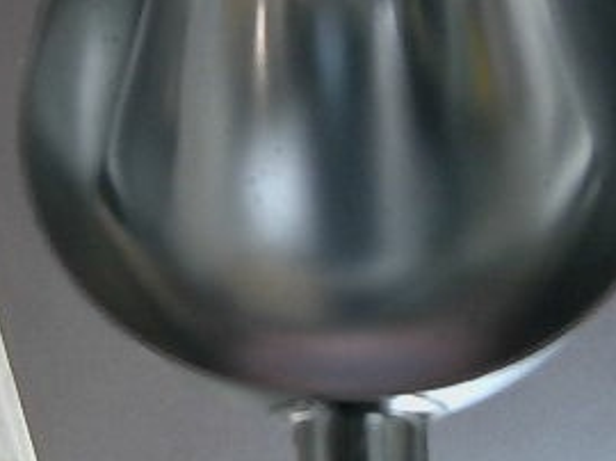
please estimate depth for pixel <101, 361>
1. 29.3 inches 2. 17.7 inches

2

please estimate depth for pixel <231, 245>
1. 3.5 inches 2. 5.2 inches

2

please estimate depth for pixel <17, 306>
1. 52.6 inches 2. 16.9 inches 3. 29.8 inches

2

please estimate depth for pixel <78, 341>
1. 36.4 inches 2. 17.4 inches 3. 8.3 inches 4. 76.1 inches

2

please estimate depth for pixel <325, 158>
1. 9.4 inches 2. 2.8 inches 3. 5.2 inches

3

